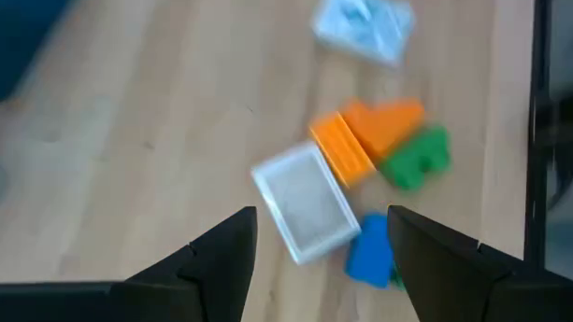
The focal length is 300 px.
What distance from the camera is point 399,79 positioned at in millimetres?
320

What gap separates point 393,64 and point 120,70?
0.289m

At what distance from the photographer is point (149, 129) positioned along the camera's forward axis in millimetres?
304

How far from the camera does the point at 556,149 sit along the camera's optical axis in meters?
0.277

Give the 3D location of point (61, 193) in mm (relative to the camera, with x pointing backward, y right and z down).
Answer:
(-289, -214, 31)

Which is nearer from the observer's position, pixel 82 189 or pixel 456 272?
pixel 456 272

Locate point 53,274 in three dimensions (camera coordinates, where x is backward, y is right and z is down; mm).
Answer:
(-272, -209, 102)

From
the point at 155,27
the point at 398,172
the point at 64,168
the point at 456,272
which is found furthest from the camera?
the point at 155,27

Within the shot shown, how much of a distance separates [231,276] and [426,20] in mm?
365

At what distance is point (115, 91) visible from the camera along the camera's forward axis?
31.2 cm

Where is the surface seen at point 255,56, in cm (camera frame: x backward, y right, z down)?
(-32.3, -3.3, -11.1)

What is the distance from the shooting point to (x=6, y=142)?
0.299 m

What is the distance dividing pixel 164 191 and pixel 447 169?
0.280 meters

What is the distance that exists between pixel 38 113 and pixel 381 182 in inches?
13.76

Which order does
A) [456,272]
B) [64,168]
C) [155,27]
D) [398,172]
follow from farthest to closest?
[155,27]
[64,168]
[398,172]
[456,272]

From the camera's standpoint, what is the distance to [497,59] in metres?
0.328

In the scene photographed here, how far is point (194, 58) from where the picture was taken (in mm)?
322

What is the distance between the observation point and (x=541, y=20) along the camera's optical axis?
0.340 m

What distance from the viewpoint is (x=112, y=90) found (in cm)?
31.2

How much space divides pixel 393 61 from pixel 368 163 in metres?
0.114

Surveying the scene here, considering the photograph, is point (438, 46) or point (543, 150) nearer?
point (543, 150)

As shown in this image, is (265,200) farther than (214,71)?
No

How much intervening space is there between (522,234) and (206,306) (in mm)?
338
